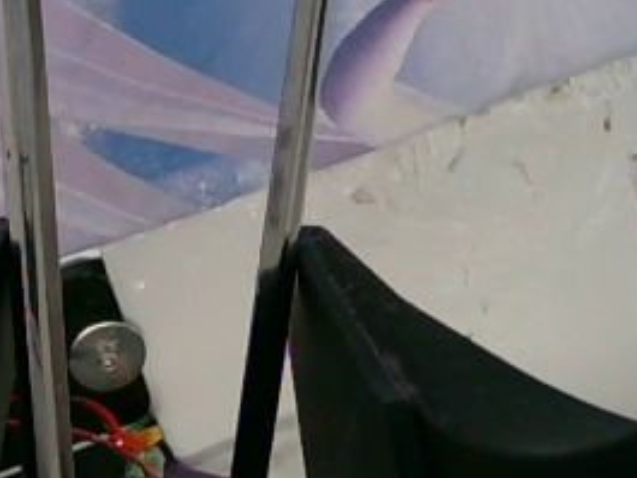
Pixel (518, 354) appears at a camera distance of 434 mm.
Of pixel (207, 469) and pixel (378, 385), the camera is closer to pixel (378, 385).
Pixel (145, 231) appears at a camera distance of 350 mm.
